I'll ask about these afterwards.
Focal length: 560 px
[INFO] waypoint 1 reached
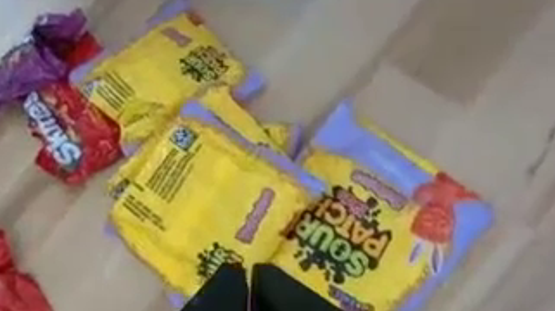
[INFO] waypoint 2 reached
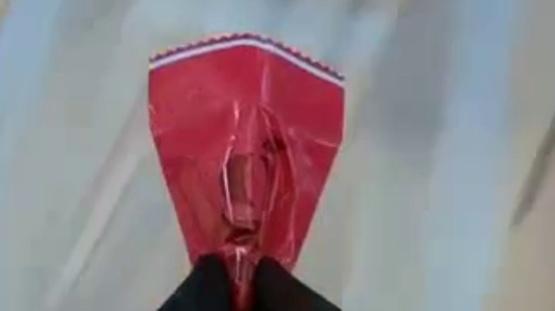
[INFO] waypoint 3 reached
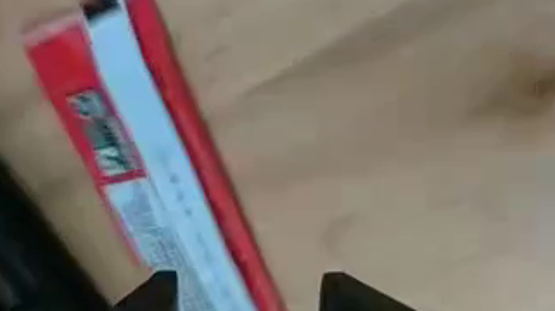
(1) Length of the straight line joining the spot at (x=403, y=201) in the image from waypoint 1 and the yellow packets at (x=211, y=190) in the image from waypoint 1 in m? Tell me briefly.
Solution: ~0.083 m
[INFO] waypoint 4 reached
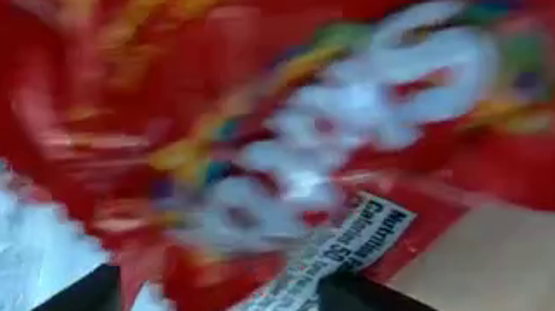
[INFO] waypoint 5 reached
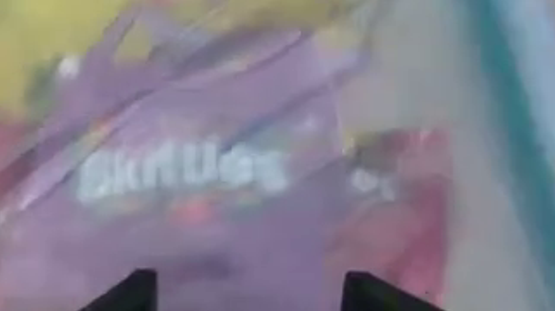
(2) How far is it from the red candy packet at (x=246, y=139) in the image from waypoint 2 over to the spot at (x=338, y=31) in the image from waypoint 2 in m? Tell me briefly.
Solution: Somewhere around 0.224 m.
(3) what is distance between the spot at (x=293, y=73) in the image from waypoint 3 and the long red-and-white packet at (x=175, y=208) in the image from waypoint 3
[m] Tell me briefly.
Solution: Estimated: 0.056 m.
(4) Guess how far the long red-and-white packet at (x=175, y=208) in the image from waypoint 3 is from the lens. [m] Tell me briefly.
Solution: About 0.168 m from the camera.
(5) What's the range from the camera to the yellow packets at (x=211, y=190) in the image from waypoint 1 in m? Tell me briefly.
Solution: Looks like 0.251 m.
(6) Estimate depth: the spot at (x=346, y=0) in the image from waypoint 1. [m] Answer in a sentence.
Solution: The camera is 0.304 m from the spot at (x=346, y=0) in the image from waypoint 1.
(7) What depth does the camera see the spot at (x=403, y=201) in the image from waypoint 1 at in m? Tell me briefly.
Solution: Somewhere near 0.252 m.
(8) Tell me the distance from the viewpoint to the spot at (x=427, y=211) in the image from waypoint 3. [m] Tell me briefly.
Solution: Roughly 0.149 m from the viewpoint.
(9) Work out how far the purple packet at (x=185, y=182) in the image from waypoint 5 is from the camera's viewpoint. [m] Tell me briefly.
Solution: Close to 0.230 m.
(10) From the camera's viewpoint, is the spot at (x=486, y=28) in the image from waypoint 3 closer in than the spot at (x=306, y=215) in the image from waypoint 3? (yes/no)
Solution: yes
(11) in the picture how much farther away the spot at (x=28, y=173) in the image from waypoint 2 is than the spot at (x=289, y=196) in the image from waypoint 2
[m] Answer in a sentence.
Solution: The spot at (x=28, y=173) in the image from waypoint 2 is farther by 0.147 m.
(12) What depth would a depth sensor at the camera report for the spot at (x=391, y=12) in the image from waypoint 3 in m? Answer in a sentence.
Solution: The camera is 0.130 m from the spot at (x=391, y=12) in the image from waypoint 3.
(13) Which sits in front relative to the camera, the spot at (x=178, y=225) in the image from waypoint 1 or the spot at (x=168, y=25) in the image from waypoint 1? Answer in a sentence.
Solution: The closer one is the spot at (x=178, y=225) in the image from waypoint 1.
